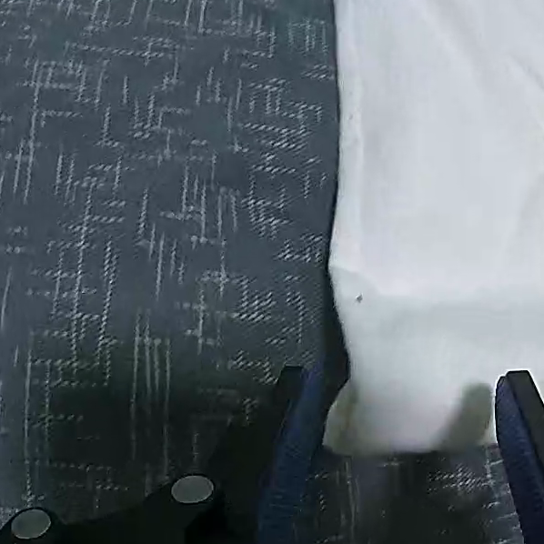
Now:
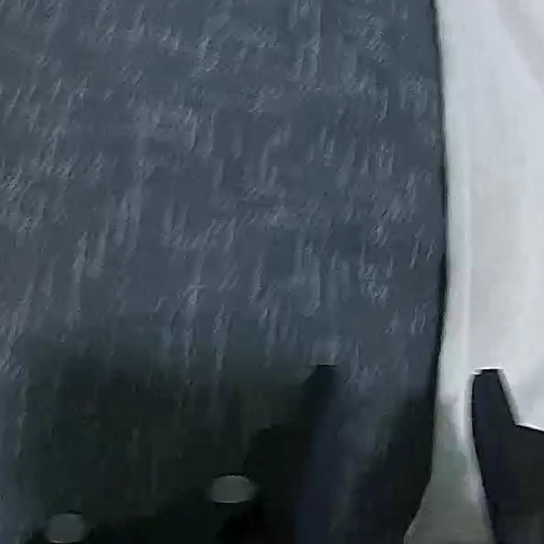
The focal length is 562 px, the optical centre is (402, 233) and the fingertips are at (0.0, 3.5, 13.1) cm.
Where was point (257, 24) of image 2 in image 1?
out of view
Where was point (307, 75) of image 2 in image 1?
[194, 23]
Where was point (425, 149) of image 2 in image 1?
[316, 82]
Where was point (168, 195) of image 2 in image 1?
[59, 143]
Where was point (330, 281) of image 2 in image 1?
[218, 213]
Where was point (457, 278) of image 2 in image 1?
[347, 195]
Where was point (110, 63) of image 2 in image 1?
[10, 30]
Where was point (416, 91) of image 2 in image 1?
[304, 30]
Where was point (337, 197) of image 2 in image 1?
[224, 132]
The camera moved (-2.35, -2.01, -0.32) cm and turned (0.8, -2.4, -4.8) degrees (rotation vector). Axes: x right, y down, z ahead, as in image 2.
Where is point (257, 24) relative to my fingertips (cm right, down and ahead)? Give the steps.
Match in image 1: out of view, so can't triangulate
Depth: about 16.6 cm
Right of the camera: about -4.6 cm
Down from the camera: about -6.7 cm
From the fingertips = (right, down, depth) - fingertips = (-4.6, -6.7, 16.6) - (0.0, 3.5, 13.1) = (-4.6, -10.2, 3.5) cm
If I closed now, would that point be between the fingertips? no
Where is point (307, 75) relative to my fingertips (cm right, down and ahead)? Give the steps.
Match in image 1: (194, 23)
Lens distortion: too large to triangulate
Depth: about 16.7 cm
Right of the camera: about -2.9 cm
Down from the camera: about -4.9 cm
From the fingertips = (right, down, depth) - fingertips = (-2.9, -4.9, 16.7) - (0.0, 3.5, 13.1) = (-2.9, -8.4, 3.6) cm
If I closed now, would that point be between the fingertips? no
